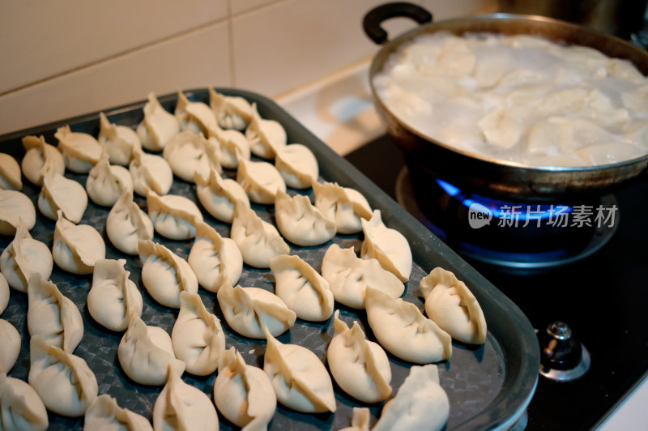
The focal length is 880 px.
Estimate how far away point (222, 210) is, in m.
0.709
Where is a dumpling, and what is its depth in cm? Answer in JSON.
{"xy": [358, 364], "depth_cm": 58.4}
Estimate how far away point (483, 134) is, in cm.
75.2
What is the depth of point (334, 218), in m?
0.698
